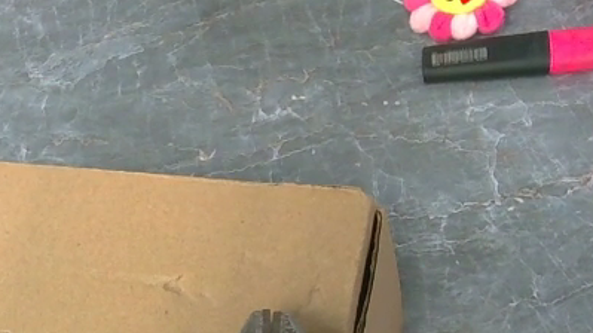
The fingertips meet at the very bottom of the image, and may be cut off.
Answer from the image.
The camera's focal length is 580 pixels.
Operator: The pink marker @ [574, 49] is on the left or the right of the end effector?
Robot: right
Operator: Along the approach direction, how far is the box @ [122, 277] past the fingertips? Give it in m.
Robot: 0.024m
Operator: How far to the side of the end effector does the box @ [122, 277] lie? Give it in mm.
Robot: left: 44mm
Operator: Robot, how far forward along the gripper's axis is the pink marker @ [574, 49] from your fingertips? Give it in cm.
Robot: 21.9cm
